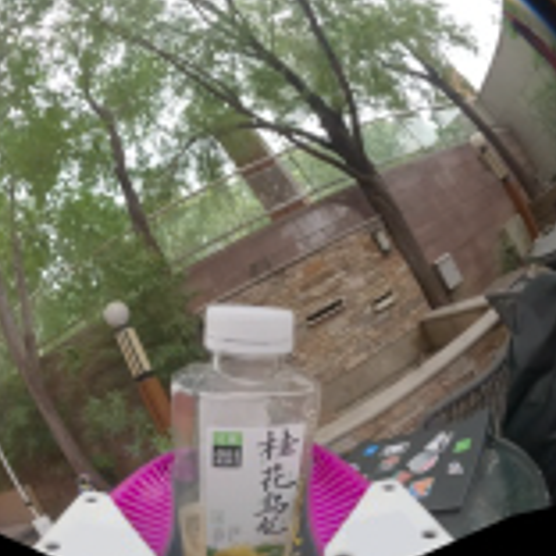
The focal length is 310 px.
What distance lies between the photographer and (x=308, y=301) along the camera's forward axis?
362.9 centimetres

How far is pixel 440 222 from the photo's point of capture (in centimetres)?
404.7

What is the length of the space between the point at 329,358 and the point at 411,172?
2935mm

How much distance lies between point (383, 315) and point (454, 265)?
1.413m

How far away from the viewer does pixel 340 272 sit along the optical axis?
3.780m

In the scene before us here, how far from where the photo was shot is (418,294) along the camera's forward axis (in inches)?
153.36

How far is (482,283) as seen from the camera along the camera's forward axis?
13.089ft

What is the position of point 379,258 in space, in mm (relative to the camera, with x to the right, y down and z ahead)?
(1325, -283, 3914)

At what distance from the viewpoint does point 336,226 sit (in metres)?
3.909

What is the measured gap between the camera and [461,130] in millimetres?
4597

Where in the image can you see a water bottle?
[247, 461]

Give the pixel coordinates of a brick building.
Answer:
(372, 283)

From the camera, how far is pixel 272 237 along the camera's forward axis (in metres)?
3.723

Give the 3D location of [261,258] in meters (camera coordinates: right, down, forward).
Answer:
(-0.182, -0.233, 3.635)

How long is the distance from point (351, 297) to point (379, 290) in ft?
1.373

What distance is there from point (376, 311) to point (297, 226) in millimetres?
1423
